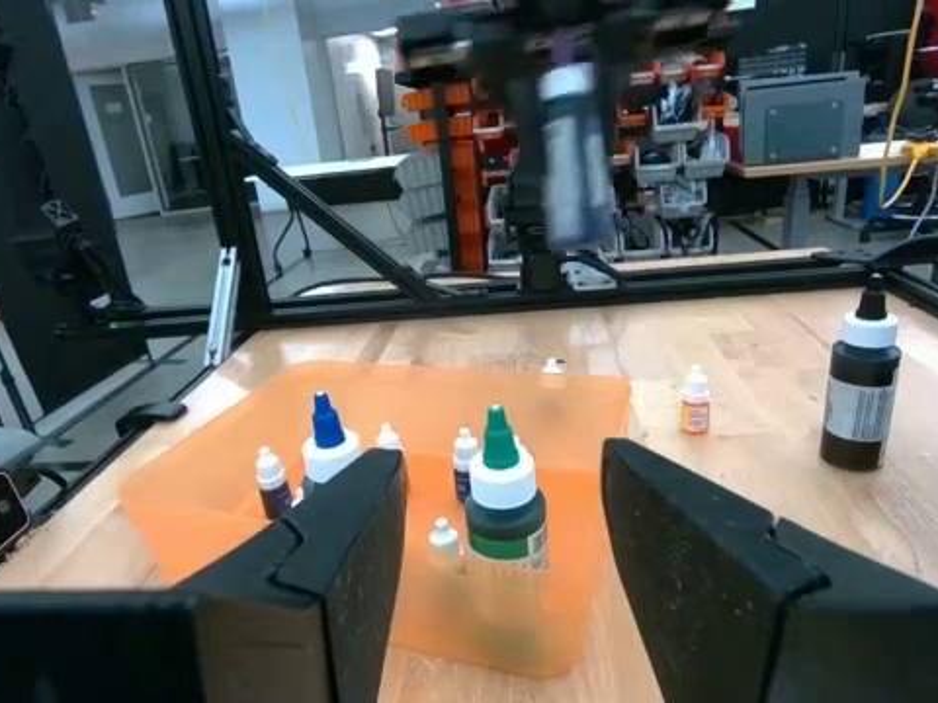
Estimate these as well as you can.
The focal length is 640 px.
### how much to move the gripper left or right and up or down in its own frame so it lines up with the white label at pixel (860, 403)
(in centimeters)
In the tool frame, pointing the fingers straight at the white label at pixel (860, 403) calls for a shift of 23.9 centimeters to the right and 10.4 centimeters down.

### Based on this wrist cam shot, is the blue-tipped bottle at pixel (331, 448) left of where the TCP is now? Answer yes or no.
yes

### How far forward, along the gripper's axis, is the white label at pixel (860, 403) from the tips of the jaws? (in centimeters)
About 24.6 centimeters along the axis.

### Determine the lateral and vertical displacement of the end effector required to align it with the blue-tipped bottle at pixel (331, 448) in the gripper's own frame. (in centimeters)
Move 6.3 centimeters to the left and 9.0 centimeters down.

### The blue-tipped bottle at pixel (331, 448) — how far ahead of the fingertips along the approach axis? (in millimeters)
Approx. 166 millimeters.

